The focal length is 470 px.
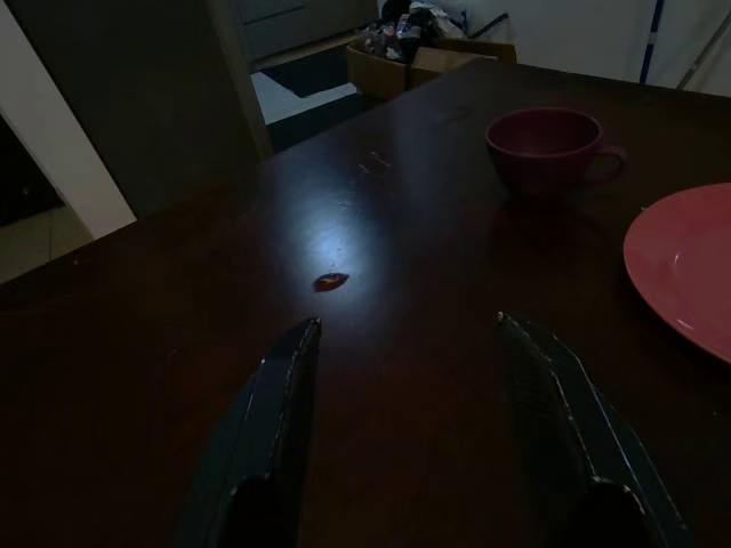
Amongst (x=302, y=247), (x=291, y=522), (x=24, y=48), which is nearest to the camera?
(x=291, y=522)

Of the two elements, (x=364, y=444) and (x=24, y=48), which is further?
(x=24, y=48)

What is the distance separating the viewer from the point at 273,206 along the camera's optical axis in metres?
0.521

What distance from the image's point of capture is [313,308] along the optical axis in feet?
1.248

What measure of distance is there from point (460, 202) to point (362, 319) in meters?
0.176

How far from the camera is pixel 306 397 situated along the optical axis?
9.0 cm

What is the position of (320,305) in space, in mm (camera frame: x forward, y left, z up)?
(382, 40, -26)

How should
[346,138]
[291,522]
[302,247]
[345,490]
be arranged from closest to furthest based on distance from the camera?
[291,522] < [345,490] < [302,247] < [346,138]

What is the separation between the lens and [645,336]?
30.5cm

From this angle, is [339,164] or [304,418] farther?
[339,164]

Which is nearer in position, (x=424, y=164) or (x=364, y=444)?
(x=364, y=444)

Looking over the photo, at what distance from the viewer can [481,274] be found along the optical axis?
0.378 m

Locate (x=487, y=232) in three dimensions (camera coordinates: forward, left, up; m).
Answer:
(0.419, -0.106, 0.037)

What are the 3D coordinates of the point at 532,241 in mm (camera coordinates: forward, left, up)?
(399, -140, 27)

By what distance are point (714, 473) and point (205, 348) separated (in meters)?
0.332

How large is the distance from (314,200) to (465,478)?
347 millimetres

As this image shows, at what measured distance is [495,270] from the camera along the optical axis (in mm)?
379

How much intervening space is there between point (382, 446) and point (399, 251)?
0.629 ft

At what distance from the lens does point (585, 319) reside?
0.324 metres

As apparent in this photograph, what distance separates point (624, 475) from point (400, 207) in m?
0.420

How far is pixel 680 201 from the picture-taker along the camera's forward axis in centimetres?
38.3

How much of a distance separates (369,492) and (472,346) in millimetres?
119

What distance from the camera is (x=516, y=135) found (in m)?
0.467
